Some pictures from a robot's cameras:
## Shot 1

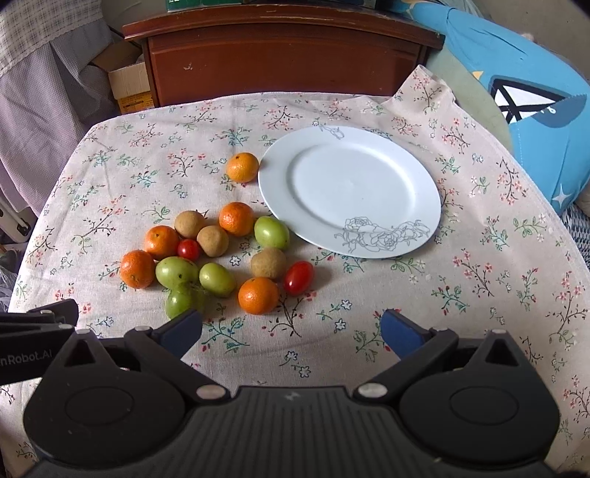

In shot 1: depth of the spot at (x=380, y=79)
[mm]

381

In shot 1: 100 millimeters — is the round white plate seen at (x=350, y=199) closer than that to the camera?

no

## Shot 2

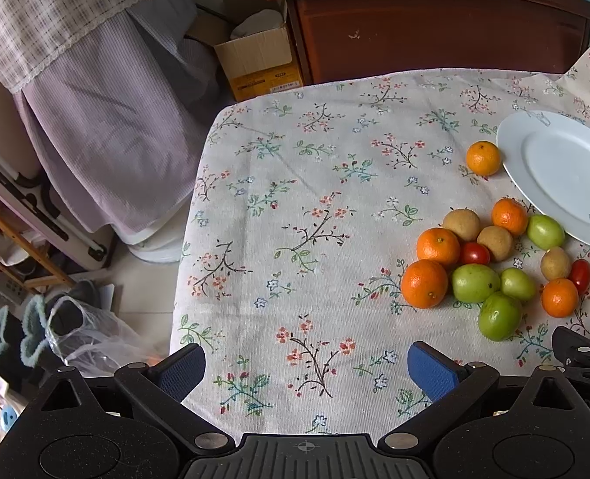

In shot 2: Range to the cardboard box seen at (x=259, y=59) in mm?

489

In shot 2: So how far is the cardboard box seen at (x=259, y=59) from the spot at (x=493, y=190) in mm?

425

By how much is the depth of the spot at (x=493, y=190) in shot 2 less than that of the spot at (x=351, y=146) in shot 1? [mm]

72

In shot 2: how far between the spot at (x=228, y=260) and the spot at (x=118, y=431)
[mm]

211

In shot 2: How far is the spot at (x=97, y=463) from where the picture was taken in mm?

44

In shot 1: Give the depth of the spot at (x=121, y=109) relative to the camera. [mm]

481

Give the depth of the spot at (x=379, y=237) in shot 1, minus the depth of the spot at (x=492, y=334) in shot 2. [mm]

74

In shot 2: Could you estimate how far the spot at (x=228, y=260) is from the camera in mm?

264

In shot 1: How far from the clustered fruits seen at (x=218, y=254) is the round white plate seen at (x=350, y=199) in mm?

147

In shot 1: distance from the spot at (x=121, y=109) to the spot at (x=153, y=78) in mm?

217

